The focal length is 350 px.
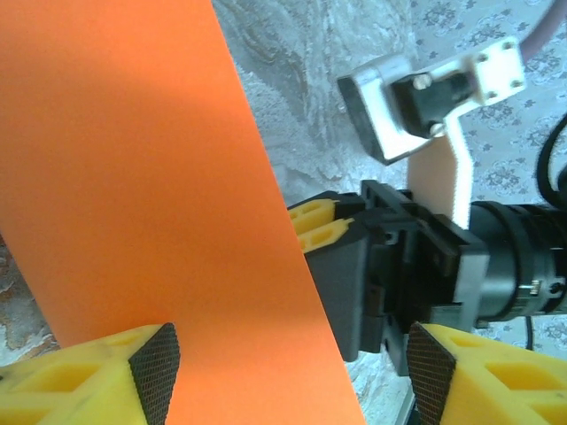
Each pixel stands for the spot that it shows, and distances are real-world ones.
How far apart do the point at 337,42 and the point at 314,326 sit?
286mm

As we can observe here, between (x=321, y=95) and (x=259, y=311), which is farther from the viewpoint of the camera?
(x=321, y=95)

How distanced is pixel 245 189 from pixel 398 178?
1.211 feet

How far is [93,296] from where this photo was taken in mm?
91

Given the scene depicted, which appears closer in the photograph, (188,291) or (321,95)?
(188,291)

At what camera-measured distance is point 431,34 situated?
0.588 metres

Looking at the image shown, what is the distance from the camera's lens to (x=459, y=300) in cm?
12.4

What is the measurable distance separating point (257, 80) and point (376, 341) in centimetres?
16.3

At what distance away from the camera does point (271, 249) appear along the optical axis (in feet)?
0.308

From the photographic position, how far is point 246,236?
0.303 ft

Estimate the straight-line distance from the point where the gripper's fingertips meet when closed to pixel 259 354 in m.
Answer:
0.015

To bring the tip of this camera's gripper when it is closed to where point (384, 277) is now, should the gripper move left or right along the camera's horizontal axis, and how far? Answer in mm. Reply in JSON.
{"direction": "right", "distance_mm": 39}

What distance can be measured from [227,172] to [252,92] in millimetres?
136

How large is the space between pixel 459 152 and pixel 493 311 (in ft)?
0.254

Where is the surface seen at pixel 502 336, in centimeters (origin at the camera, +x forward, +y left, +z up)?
(64.9, -40.5, -23.2)

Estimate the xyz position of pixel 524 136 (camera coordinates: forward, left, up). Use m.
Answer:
(0.554, -0.380, 0.123)

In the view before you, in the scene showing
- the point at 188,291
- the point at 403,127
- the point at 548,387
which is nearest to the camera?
the point at 548,387

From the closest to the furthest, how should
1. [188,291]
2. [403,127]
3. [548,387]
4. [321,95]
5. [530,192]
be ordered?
[548,387] → [188,291] → [403,127] → [321,95] → [530,192]

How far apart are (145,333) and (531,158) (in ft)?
2.126

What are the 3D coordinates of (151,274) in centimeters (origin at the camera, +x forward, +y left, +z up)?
(9.1, 3.6, -1.6)

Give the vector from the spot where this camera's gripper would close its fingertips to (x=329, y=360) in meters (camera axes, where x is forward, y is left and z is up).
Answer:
(0.013, -0.011, -0.010)

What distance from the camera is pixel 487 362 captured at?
0.068 metres

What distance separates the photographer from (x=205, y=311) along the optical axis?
0.314 feet

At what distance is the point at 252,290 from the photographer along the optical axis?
0.096 meters

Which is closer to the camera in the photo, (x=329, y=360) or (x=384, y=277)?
(x=329, y=360)

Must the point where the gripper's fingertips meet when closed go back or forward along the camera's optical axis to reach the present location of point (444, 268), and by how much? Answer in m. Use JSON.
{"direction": "forward", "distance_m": 0.031}

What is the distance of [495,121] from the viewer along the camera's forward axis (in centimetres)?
56.9
